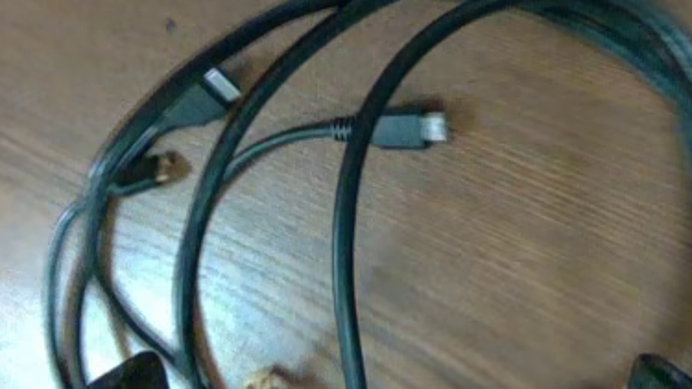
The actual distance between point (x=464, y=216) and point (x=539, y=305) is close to 4.0 cm.
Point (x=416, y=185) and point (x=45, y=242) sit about 21.5 cm from each other.
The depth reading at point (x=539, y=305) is 20.0 cm.
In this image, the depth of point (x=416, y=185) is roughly 22.1 cm.
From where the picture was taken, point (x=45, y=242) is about 32.9 cm away.
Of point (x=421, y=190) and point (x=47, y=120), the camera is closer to point (x=421, y=190).
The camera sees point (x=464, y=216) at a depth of 21.3 cm.
